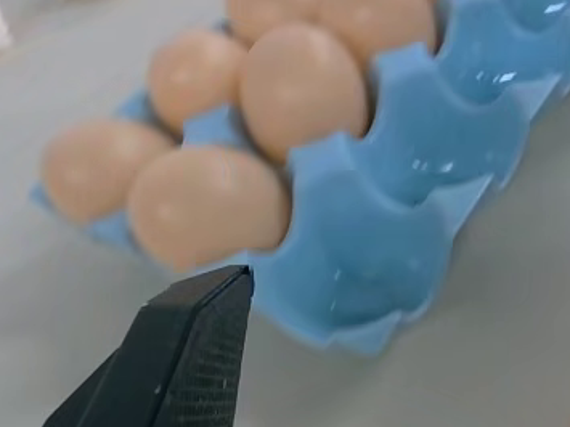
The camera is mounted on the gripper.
width (the corner egg at column 195, row 71) (millimeters) = 37
point-to-point distance the corner egg at column 195, row 71–the tan egg at column 92, row 162 (millimeters) = 46
depth at the corner egg at column 195, row 71 (millimeters) = 216
the tan egg at column 92, row 162 depth value (millimeters) = 200
